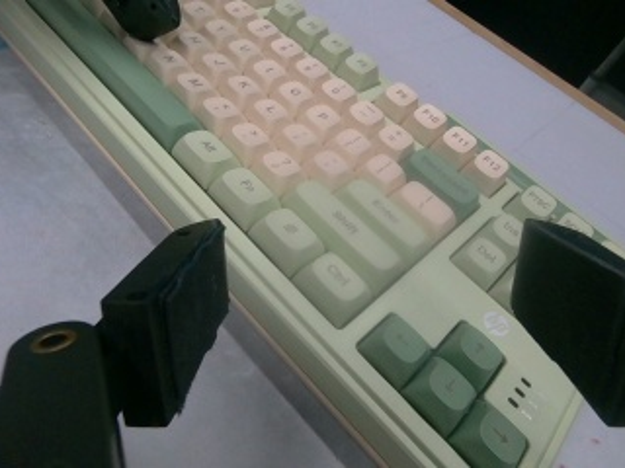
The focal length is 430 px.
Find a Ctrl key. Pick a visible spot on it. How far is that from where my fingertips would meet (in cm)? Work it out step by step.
Where the fingertips would meet: pixel (370, 266), depth: about 11.2 cm
Ctrl key: pixel (331, 283), depth: about 13.8 cm
Forward = object depth - fingertip depth = 13.8 - 11.2 = 2.6 cm
Right of the fingertips: about -1.1 cm
Down from the fingertips: about 0.7 cm
Straight-line distance = sqrt(forward^2 + right^2 + down^2) = sqrt(2.6^2 + (-1.1)^2 + 0.7^2) = 2.9 cm
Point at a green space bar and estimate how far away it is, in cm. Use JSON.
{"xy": [147, 98], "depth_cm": 16.7}
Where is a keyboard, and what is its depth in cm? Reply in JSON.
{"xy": [252, 121], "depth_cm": 18.2}
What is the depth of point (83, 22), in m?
0.186
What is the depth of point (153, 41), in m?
0.190
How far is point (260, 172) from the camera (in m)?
0.162
